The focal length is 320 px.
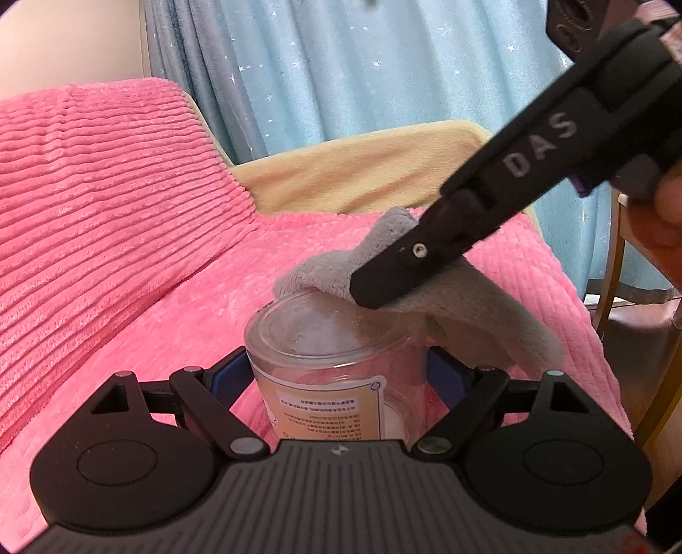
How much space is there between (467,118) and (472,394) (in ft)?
2.402

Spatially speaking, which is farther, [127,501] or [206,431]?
[206,431]

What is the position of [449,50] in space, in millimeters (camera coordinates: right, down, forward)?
(248, -514, 566)

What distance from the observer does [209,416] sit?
7.1cm

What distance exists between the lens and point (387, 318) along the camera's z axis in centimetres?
12.5

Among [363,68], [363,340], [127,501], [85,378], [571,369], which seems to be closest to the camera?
[127,501]

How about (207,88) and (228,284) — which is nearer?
(228,284)

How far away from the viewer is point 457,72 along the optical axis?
589 millimetres

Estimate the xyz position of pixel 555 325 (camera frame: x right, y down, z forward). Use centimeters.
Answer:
(17.9, 4.0, 22.3)

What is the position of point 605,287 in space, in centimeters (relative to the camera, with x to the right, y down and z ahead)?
(67.6, 2.7, 61.2)

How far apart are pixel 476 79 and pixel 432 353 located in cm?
72.1

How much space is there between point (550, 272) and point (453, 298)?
0.272 meters

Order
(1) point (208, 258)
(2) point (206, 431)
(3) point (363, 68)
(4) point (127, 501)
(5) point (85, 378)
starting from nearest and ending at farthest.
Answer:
(4) point (127, 501)
(2) point (206, 431)
(5) point (85, 378)
(1) point (208, 258)
(3) point (363, 68)

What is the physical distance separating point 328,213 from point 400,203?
0.150m

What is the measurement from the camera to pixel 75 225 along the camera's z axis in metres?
0.319

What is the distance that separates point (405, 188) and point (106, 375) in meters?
0.582

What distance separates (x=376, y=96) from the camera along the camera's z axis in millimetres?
692

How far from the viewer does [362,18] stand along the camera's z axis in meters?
0.591

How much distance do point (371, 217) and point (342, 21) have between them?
1.726ft

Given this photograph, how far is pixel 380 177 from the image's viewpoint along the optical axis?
608 millimetres

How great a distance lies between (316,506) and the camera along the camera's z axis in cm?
4.4

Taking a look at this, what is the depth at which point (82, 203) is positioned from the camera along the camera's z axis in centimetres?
33.3

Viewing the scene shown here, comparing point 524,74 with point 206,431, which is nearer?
point 206,431
